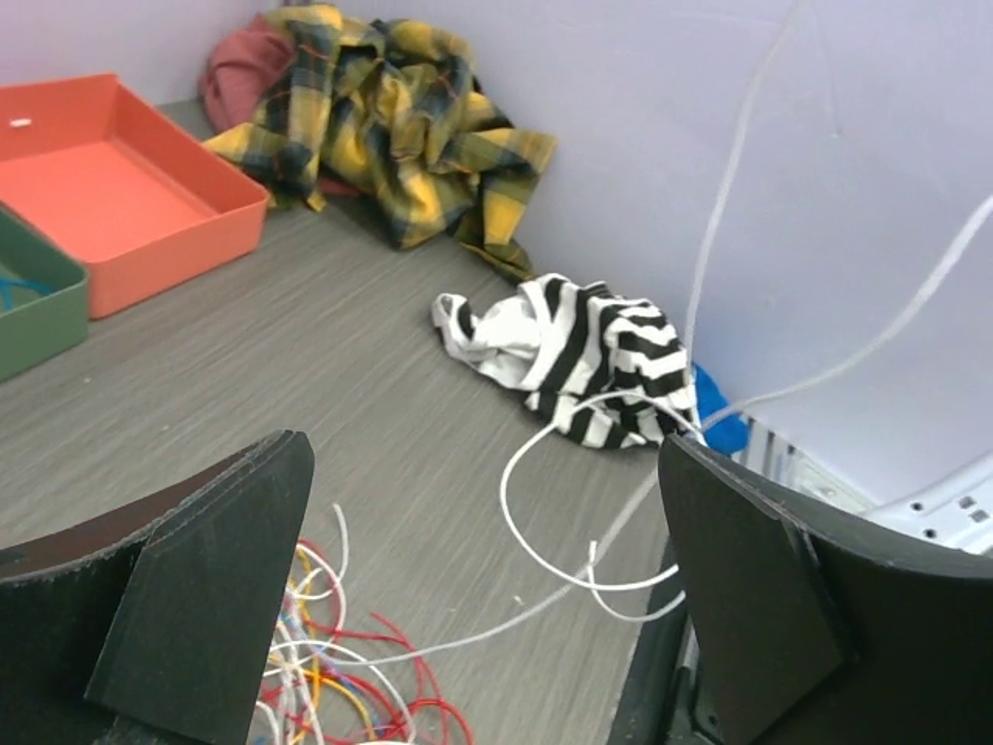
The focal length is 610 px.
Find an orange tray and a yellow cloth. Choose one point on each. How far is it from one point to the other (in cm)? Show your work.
Orange tray: at (121, 190), depth ≈ 55.4 cm
Yellow cloth: at (377, 101), depth ≈ 60.4 cm
Difference across the image ≈ 24.8 cm
Depth difference = 60.4 − 55.4 = 5.0 cm
Distance = √(difference across the image² + depth difference²) = √(24.8² + 5.0²) = 25.3 cm
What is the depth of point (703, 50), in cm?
58.0
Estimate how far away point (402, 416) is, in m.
0.520
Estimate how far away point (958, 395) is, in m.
0.631
